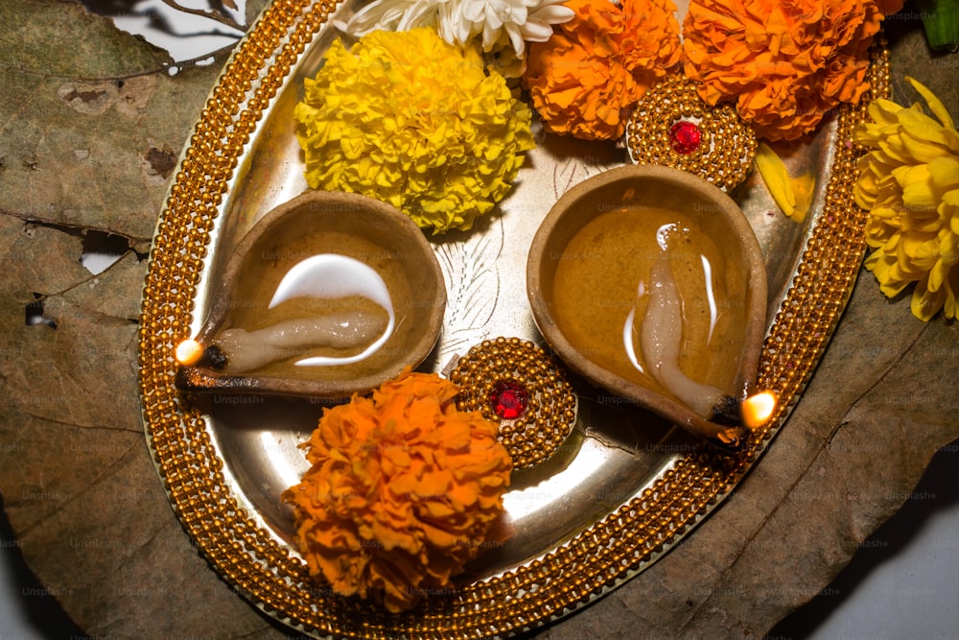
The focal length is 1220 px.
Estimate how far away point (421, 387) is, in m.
0.272
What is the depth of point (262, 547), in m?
0.291
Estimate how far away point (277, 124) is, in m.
0.309
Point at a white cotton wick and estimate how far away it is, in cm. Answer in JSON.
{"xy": [299, 339], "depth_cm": 29.4}
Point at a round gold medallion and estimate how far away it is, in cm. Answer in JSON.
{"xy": [518, 396], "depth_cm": 29.7}
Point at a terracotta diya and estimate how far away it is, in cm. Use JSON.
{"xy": [657, 296], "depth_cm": 30.3}
